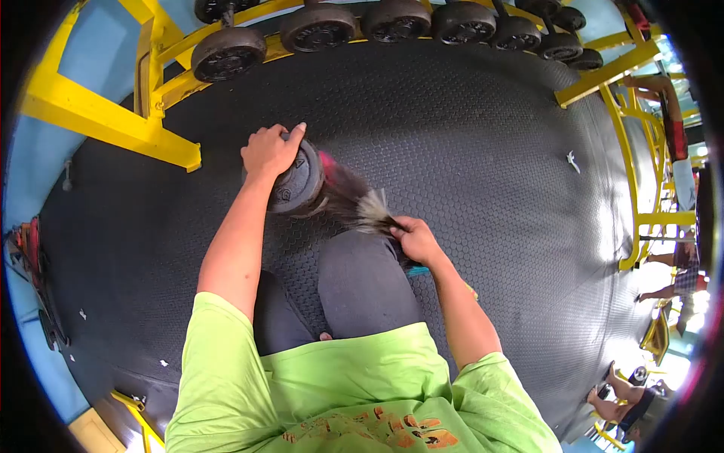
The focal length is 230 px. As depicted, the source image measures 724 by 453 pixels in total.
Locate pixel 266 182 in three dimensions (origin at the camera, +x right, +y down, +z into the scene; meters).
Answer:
(-0.146, -0.059, 0.340)

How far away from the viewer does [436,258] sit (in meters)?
0.384

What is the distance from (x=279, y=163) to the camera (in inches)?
14.28

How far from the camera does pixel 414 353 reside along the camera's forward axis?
306 mm

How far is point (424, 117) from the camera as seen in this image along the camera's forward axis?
2.135 ft

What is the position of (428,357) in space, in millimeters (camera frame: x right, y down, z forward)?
(106, 214, 307)

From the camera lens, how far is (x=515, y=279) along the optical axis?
0.667 m

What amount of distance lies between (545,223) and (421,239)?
665 mm

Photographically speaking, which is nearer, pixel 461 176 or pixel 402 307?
pixel 402 307

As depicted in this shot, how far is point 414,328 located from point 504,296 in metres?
0.534

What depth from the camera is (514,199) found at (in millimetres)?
671

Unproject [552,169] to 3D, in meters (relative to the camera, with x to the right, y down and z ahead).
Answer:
(0.787, -0.207, 0.693)

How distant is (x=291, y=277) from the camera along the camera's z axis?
0.617 meters

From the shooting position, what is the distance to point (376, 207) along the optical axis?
43.7cm

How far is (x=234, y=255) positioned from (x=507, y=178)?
79.3cm

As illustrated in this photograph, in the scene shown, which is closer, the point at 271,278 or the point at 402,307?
the point at 402,307

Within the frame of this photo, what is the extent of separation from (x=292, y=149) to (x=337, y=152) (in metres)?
0.269

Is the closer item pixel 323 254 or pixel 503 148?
pixel 323 254

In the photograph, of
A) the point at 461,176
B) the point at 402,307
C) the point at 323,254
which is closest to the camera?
the point at 402,307

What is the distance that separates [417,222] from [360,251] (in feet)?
0.498

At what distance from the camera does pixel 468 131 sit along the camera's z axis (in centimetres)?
65.9

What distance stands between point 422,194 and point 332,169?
0.976 ft

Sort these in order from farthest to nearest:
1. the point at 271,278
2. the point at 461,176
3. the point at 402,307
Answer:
the point at 461,176
the point at 271,278
the point at 402,307
